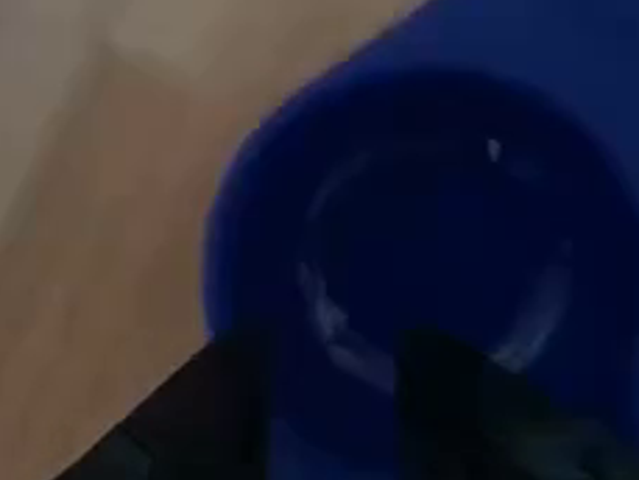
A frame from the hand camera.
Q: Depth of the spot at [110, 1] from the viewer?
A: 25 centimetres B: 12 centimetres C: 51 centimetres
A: B
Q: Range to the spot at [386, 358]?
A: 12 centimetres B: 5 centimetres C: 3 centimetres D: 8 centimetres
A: A
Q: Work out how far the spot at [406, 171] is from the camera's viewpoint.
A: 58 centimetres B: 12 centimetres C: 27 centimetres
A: B
